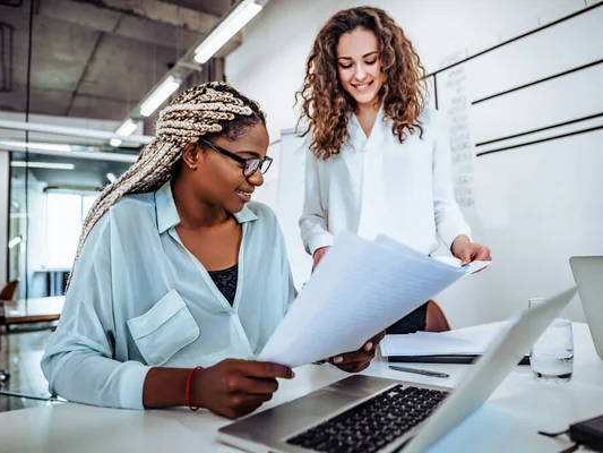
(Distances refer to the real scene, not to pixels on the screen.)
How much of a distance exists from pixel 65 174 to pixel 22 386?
461 centimetres

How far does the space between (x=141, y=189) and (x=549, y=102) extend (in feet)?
6.43

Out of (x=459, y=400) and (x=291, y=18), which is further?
(x=291, y=18)

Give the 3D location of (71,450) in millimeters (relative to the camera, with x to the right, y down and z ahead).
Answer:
(-275, 267, 573)

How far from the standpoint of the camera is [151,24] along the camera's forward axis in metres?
5.22

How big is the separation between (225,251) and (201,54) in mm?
3418

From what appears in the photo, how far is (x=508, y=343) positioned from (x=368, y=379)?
0.34m

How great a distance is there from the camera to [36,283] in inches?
243

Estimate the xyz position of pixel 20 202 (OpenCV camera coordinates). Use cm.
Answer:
(-351, -31, 602)

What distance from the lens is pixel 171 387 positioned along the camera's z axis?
2.31 feet

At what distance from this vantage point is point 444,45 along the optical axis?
2778 mm

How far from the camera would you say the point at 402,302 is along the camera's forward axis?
608mm

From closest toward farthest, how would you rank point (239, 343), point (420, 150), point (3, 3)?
point (239, 343) < point (420, 150) < point (3, 3)

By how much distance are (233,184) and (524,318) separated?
77cm

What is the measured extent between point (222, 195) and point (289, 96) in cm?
343

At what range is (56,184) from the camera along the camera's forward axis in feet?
23.2

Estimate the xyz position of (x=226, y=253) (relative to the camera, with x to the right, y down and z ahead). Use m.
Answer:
(-0.18, 0.06, 1.15)

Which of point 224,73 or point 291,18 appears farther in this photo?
point 224,73

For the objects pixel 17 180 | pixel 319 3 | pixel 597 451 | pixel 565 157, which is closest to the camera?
pixel 597 451

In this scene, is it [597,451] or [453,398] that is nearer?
[453,398]

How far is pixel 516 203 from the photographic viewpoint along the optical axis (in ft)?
7.71

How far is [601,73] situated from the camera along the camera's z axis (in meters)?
2.01

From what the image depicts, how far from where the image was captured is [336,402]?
2.20ft
